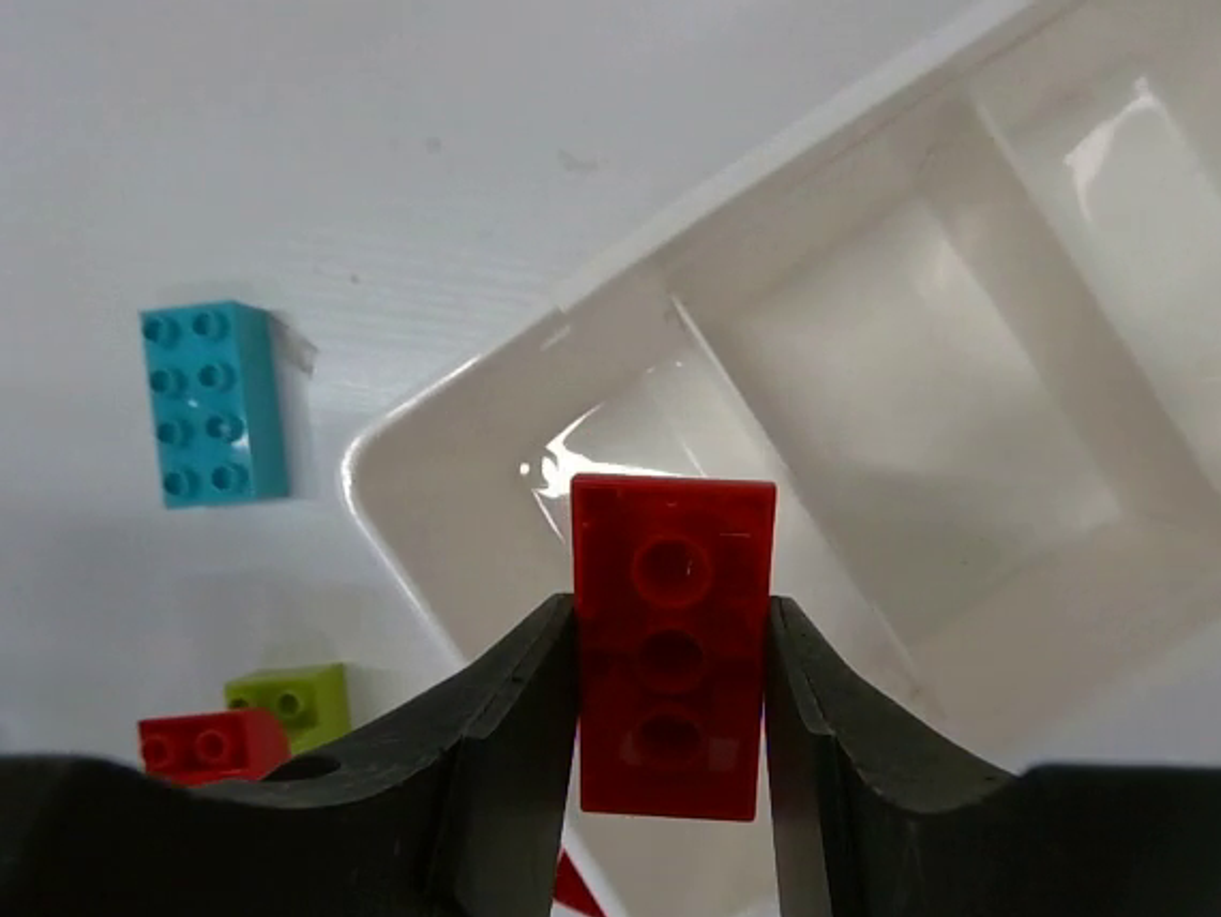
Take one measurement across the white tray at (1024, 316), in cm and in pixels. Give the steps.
Physical size ≈ 13.8 cm
Edges: (783, 138), (1130, 668)
Apparent size = √((1130 - 783)² + (668 - 138)²) = 633 px
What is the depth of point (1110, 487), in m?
0.264
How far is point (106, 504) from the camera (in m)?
0.286
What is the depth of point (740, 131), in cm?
26.9
